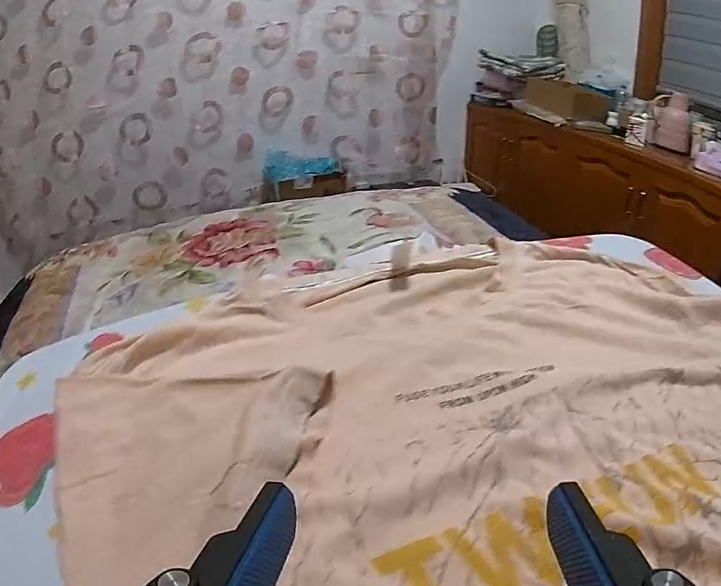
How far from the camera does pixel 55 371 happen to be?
0.29 meters

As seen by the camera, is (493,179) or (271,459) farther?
(493,179)

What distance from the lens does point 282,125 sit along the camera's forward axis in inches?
74.97

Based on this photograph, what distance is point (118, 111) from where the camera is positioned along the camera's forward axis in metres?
1.62

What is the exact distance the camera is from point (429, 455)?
210 mm

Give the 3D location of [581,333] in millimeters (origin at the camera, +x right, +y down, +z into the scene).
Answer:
(154, 25, 296)

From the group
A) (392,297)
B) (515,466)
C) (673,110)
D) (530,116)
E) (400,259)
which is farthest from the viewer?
(530,116)

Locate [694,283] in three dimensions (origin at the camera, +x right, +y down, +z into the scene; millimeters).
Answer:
(323, -24, 365)

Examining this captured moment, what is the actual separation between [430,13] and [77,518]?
220.7 centimetres

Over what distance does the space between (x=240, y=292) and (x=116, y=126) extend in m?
1.76

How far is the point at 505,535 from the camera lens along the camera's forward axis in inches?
6.52

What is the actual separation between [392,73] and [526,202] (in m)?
0.84

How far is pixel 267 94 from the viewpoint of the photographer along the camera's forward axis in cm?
182.3

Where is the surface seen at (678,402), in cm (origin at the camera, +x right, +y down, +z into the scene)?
(19.9, 6.1, 23.2)

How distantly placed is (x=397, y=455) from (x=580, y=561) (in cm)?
14.2

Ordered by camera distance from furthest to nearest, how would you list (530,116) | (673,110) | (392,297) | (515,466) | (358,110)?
(358,110)
(530,116)
(673,110)
(392,297)
(515,466)

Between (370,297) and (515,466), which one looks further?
(370,297)

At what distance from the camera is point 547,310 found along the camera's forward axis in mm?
320

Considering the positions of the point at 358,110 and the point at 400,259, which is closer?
the point at 400,259

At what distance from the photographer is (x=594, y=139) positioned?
142.4 cm

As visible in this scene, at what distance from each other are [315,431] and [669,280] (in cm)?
35.1

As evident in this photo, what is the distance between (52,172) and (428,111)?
5.590 feet

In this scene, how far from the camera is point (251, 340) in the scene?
304mm
